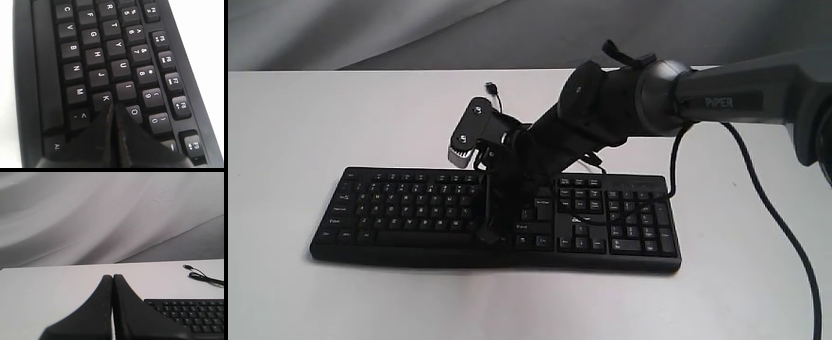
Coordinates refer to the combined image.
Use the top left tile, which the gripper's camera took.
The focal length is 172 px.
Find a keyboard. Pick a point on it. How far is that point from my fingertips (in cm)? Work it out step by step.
Where the fingertips would meet: at (113, 125), depth ≈ 12.0 cm
Keyboard: at (88, 59), depth ≈ 14.1 cm
Forward = object depth − fingertip depth = 14.1 − 12.0 = 2.1 cm
Right of the fingertips ≈ -2.1 cm
Down from the fingertips ≈ -4.8 cm
Total distance = √(forward² + right² + down²) = √(2.1² + (-2.1)² + (-4.8)²) = 5.6 cm
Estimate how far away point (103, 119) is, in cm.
9.1
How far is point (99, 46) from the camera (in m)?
0.15
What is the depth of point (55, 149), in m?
0.12
